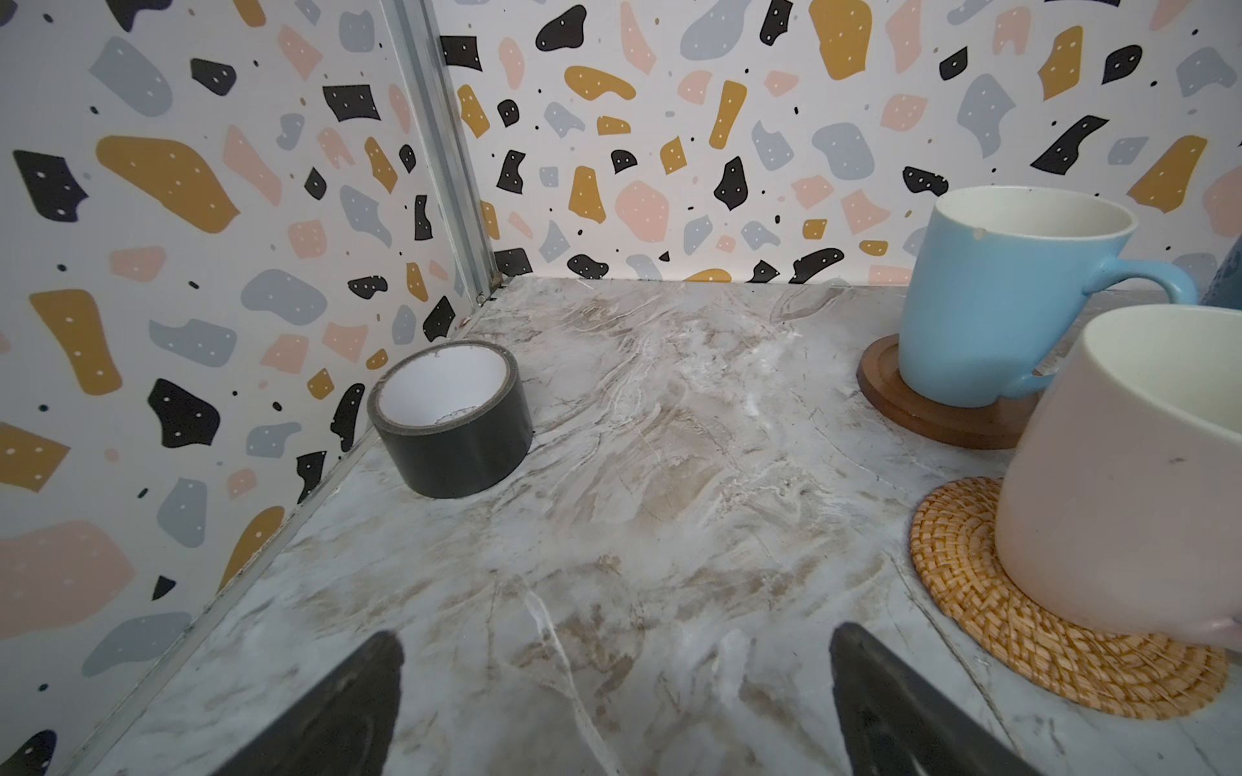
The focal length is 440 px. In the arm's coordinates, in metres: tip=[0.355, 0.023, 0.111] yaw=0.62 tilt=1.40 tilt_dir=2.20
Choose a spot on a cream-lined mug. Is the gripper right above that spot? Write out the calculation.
Cream-lined mug: at (1119, 513)
Where the gripper would land: below the image
Gap right in the image ≈ 0.169 m
Gap up in the image ≈ 0.050 m
Image right, in the arm's axes = (cos(yaw), sin(yaw)) = (cos(0.62), sin(0.62)) = (0.814, 0.581)
Image up, in the arm's axes = (-sin(yaw), cos(yaw)) = (-0.581, 0.814)
Move = gap right × image right + gap up × image up = 0.169 × (0.814, 0.581) + 0.050 × (-0.581, 0.814) = (0.109, 0.139) m
New position = tip + move = (0.355, 0.023) + (0.109, 0.139) = (0.464, 0.162) m
Distance to move = √(0.109² + 0.139²) = 0.177 m
Lined up (within 0.02 m)? 0.177 ≥ 0.02, so no
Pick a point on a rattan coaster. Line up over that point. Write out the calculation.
Rattan coaster: at (1071, 667)
Where the gripper would land: below the image
Gap right in the image ≈ 0.176 m
Gap up in the image ≈ 0.033 m
Image right, in the arm's axes = (cos(yaw), sin(yaw)) = (cos(0.62), sin(0.62)) = (0.814, 0.581)
Image up, in the arm's axes = (-sin(yaw), cos(yaw)) = (-0.581, 0.814)
Move = gap right × image right + gap up × image up = 0.176 × (0.814, 0.581) + 0.033 × (-0.581, 0.814) = (0.124, 0.129) m
New position = tip + move = (0.355, 0.023) + (0.124, 0.129) = (0.479, 0.152) m
Distance to move = √(0.124² + 0.129²) = 0.179 m
Lined up to begin with (within 0.02 m)? 0.179 ≥ 0.02, so no
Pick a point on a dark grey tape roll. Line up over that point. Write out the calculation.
Dark grey tape roll: at (450, 462)
Where the gripper would land: below the image
Gap right in the image ≈ -0.096 m
Gap up in the image ≈ 0.141 m
Image right, in the arm's axes = (cos(yaw), sin(yaw)) = (cos(0.62), sin(0.62)) = (0.814, 0.581)
Image up, in the arm's axes = (-sin(yaw), cos(yaw)) = (-0.581, 0.814)
Move = gap right × image right + gap up × image up = -0.096 × (0.814, 0.581) + 0.141 × (-0.581, 0.814) = (-0.160, 0.059) m
New position = tip + move = (0.355, 0.023) + (-0.160, 0.059) = (0.195, 0.082) m
Distance to move = √((-0.160)² + 0.059²) = 0.171 m
Lined up to begin with (within 0.02 m)? 0.171 ≥ 0.02, so no
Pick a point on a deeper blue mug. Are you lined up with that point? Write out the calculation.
Deeper blue mug: at (1019, 249)
Where the gripper would land: below the image
Gap right in the image ≈ 0.200 m
Gap up in the image ≈ 0.161 m
Image right, in the arm's axes = (cos(yaw), sin(yaw)) = (cos(0.62), sin(0.62)) = (0.814, 0.581)
Image up, in the arm's axes = (-sin(yaw), cos(yaw)) = (-0.581, 0.814)
Move = gap right × image right + gap up × image up = 0.200 × (0.814, 0.581) + 0.161 × (-0.581, 0.814) = (0.069, 0.247) m
New position = tip + move = (0.355, 0.023) + (0.069, 0.247) = (0.424, 0.270) m
Distance to move = √(0.069² + 0.247²) = 0.256 m
Lined up (within 0.02 m)? 0.256 ≥ 0.02, so no
